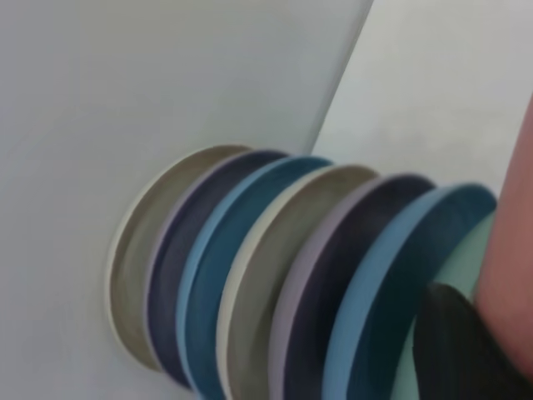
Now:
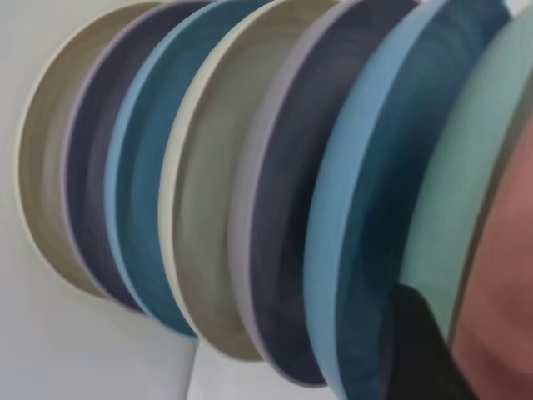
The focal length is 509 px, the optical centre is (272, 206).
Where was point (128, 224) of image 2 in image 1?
[193, 303]
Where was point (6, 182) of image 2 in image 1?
[100, 254]
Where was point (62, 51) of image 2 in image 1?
[169, 168]
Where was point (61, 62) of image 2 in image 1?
[165, 176]
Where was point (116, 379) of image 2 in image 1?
out of view
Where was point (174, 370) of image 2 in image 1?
out of view
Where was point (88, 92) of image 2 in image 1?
[185, 202]
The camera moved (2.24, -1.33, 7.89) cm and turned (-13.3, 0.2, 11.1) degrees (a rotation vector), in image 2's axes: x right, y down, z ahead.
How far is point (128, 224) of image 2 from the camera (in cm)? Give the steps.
Same point in image 1: (193, 303)
Lens distortion: small
Corrected for the turn = (193, 303) rotated by (13.3, -0.2, -11.1) degrees = (201, 198)
Disparity in x = 201 - 128 = 73 px
Pixels from centre = 201 - 272 = -71 px
Depth = (focal length * move right - pixels from centre * move ahead) / disparity = (509 * 2.24 - (-71) * 7.89) / 73 = (1140.16 - (-560.19)) / 73 = 1700.35 / 73 = 23.3 cm
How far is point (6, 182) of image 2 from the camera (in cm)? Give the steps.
Same point in image 1: (100, 254)
Lens distortion: small
Corrected for the turn = (100, 254) rotated by (13.3, -0.2, -11.1) degrees = (99, 169)
Disparity in x = 99 - 6 = 93 px
Pixels from centre = 99 - 272 = -173 px
Depth = (focal length * move right - pixels from centre * move ahead) / disparity = (509 * 2.24 - (-173) * 7.89) / 93 = (1140.16 - (-1364.97)) / 93 = 2505.13 / 93 = 26.9 cm
